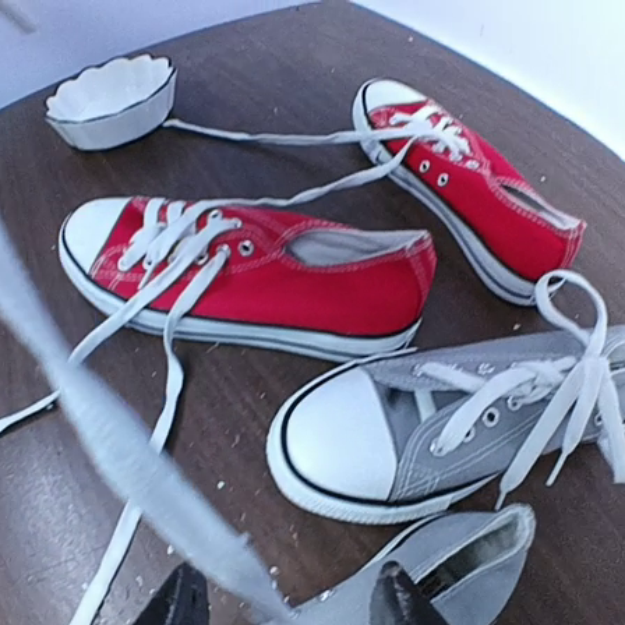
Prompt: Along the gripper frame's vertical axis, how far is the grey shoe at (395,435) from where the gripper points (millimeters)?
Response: Move the gripper 42 millimeters down.

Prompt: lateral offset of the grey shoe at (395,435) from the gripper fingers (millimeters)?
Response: I'd say 51 millimeters right.

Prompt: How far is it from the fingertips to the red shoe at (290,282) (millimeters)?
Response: Approximately 192 millimeters.

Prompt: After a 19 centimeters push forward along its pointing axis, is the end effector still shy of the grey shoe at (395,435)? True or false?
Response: False.

